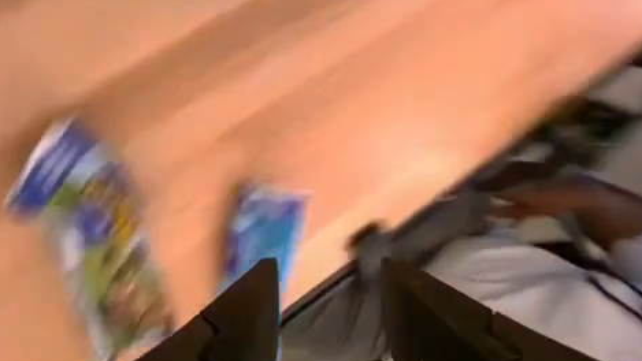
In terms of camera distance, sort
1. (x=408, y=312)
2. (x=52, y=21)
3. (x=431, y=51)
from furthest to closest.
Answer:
(x=431, y=51) > (x=52, y=21) > (x=408, y=312)

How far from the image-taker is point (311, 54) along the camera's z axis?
0.723 feet

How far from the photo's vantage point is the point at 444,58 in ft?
0.90

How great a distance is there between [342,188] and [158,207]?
11.6 centimetres

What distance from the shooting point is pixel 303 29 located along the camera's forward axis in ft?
0.69

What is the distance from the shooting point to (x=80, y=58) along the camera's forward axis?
0.16m

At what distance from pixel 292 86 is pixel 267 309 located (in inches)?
6.31

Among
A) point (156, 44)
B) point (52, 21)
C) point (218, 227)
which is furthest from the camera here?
point (218, 227)

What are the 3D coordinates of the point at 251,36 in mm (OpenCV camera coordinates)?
(-32, -65, 198)

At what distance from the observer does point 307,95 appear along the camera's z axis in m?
0.23

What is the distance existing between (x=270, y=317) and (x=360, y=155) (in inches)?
7.89

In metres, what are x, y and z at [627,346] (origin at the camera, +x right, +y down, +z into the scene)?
(0.316, 0.173, 0.476)

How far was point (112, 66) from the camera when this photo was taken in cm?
16.9

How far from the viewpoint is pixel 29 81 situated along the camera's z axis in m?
0.15

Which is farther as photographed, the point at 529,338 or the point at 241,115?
the point at 241,115

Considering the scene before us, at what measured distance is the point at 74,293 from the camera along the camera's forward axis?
20.2 centimetres

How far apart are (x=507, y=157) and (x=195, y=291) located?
27.0cm

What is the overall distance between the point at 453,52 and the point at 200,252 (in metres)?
0.19

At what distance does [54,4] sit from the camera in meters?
0.15

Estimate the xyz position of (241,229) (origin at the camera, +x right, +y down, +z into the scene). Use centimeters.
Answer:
(-4.2, 2.6, 23.0)

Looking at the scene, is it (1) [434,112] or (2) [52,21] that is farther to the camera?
(1) [434,112]

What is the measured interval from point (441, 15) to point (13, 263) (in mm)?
251

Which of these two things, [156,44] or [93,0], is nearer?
[93,0]
